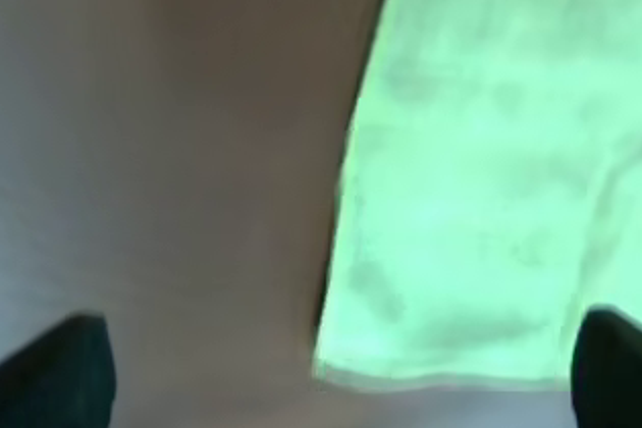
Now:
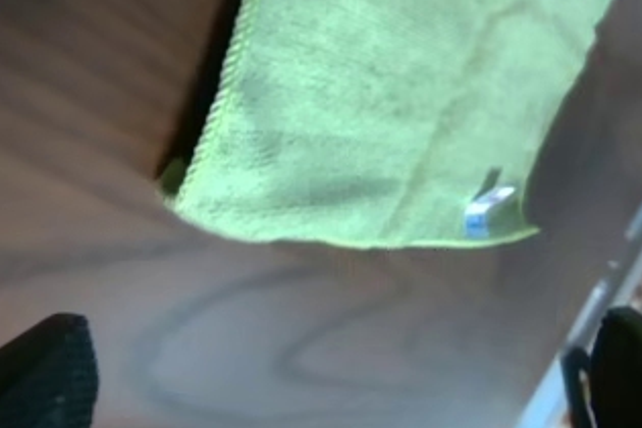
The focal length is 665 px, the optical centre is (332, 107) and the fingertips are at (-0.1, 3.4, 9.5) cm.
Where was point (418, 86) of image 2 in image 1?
[544, 243]
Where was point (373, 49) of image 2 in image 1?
[479, 225]
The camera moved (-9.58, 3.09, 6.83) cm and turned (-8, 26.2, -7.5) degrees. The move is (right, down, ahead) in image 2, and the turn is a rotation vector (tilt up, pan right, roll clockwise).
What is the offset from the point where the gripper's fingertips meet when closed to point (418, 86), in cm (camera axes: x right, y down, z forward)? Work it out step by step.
Same point in image 1: (544, 243)
Lens distortion: small
Corrected for the turn = (544, 243) rotated by (8, -26.2, 7.5) degrees = (219, 150)
Disparity in x = 219 − 418 = -199 px
Pixels from centre = 219 − 332 = -113 px
Depth = (focal length × move right − pixels from centre × move ahead) / disparity = (665 × (-9.58) − (-113) × 6.83) / (-199) = (-6370.7 − (-771.79)) / (-199) = -5598.91 / (-199) = 28.1 cm
Right of the camera = (x − centre x) × depth / focal length = (418 − 332) × 28.1 / 665 = 3.6 cm
Down from the camera = (y − centre y) × depth / focal length = (86 − 107) × 28.1 / 665 = -0.9 cm
From the fingertips = (right, down, depth) − fingertips = (3.6, -0.9, 28.1) − (-0.1, 3.4, 9.5) = (3.7, -4.3, 18.6) cm
Would closing now pinch that exact spot? no
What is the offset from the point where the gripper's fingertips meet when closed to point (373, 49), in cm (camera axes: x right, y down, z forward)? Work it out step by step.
Same point in image 1: (479, 225)
Lens distortion: small
Corrected for the turn = (479, 225) rotated by (8, -26.2, 7.5) degrees = (159, 128)
Disparity in x = 159 − 373 = -214 px
Pixels from centre = 159 − 332 = -173 px
Depth = (focal length × move right − pixels from centre × move ahead) / disparity = (665 × (-9.58) − (-173) × 6.83) / (-214) = (-6370.7 − (-1181.59)) / (-214) = -5189.11 / (-214) = 24.2 cm
Right of the camera = (x − centre x) × depth / focal length = (373 − 332) × 24.2 / 665 = 1.5 cm
Down from the camera = (y − centre y) × depth / focal length = (49 − 107) × 24.2 / 665 = -2.1 cm
From the fingertips = (right, down, depth) − fingertips = (1.5, -2.1, 24.2) − (-0.1, 3.4, 9.5) = (1.6, -5.5, 14.7) cm
Would closing now pinch that exact spot? no
